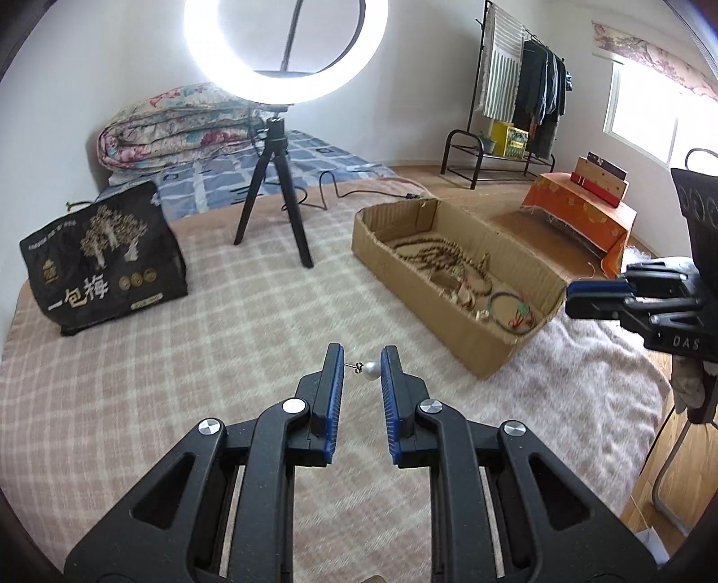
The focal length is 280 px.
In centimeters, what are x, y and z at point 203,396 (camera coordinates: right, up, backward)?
(-14.1, -10.2, -20.6)

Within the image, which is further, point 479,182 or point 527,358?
point 479,182

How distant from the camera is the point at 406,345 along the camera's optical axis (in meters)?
0.274

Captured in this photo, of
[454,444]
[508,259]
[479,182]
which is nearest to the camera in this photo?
[454,444]

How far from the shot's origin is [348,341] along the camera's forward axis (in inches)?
10.76

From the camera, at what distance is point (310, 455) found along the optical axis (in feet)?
0.217

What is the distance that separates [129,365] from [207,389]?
107mm

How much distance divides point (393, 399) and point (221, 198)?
64.3 cm

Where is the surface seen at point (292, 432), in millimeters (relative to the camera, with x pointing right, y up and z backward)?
(-20, -44, -71)

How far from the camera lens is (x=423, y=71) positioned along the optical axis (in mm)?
1541

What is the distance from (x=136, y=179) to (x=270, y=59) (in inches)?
35.20

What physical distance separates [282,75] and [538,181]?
5.461 ft

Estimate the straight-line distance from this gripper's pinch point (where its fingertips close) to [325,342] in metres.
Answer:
0.146

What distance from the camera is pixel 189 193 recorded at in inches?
23.28

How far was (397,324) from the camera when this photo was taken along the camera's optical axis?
29.6 cm

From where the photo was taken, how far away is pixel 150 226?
0.786 ft

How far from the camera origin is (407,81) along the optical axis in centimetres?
155.3

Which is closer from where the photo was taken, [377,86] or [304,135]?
[304,135]

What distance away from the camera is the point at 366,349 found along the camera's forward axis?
267 mm

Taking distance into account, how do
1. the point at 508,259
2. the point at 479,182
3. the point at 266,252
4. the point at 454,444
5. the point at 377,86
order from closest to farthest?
1. the point at 454,444
2. the point at 508,259
3. the point at 266,252
4. the point at 377,86
5. the point at 479,182

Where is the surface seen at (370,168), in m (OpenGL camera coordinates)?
(0.033, 0.352, -0.800)

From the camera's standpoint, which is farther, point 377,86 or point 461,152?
point 461,152

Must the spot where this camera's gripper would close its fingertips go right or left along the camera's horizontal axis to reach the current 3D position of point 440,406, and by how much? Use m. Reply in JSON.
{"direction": "right", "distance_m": 0.025}

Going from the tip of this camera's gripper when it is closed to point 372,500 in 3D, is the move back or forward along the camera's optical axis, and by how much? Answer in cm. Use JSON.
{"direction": "forward", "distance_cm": 2.5}

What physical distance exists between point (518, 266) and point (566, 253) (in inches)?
49.15

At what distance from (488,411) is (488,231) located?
0.257 meters

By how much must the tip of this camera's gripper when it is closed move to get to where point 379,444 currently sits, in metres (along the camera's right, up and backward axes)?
(0.016, -0.093, -0.062)
